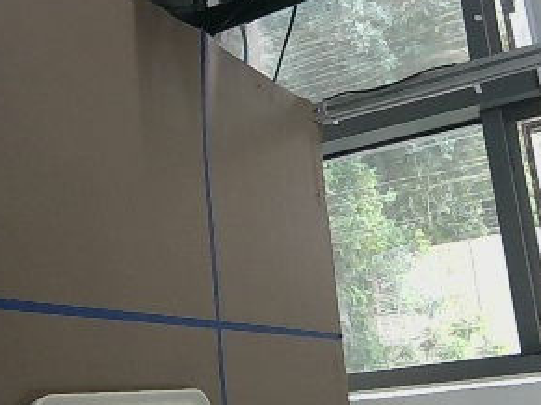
From this vantage point, how far off is the spot at pixel (203, 400)?
Answer:
39.6 in
At what distance from the camera does the spot at pixel (173, 195) appear?
Answer:
41.0 in
I'm wondering how far the spot at pixel (99, 138) is from the spot at pixel (203, 400).
Answer:
12.9 in
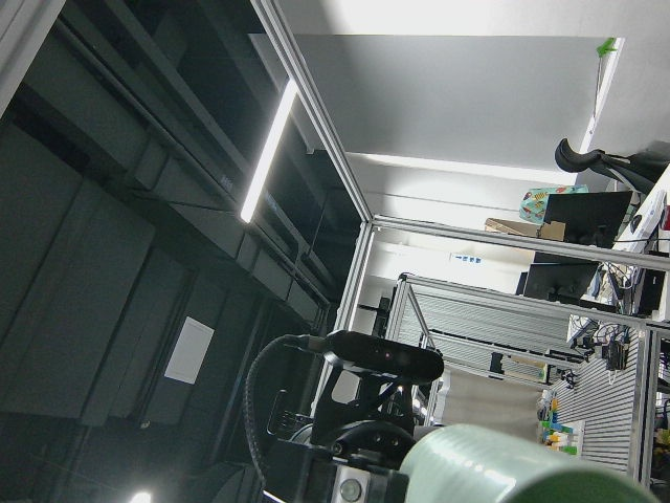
From this vantage point, how far off is the spot at pixel (21, 24)?
Answer:
19.2 in
At what distance from the camera does the spot at pixel (555, 248) appear?
Answer:
53.6 in
I'm wondering how far the spot at pixel (21, 24) is from the spot at pixel (367, 410).
Answer:
20.0 in
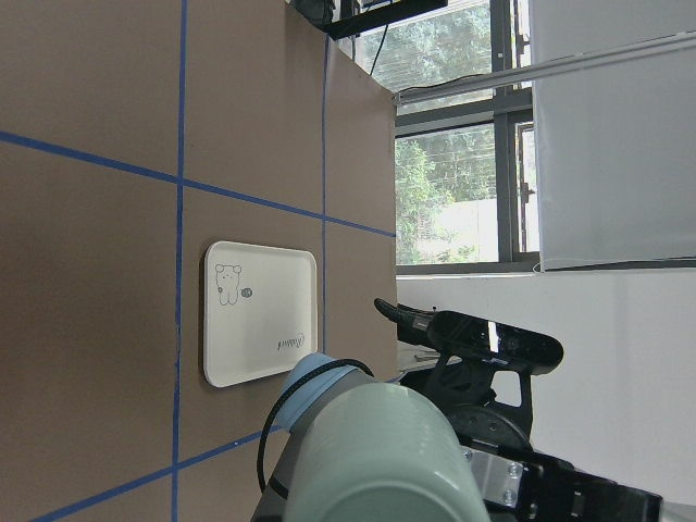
From this vantage point, how far off is the spot at pixel (253, 253)?
Answer:
33.5 in
At what distance from the camera does the spot at pixel (221, 407) appear?
Answer:
30.5 in
I'm wondering how far the spot at pixel (362, 445) is from the spot at pixel (655, 362).
Answer:
89.5 in
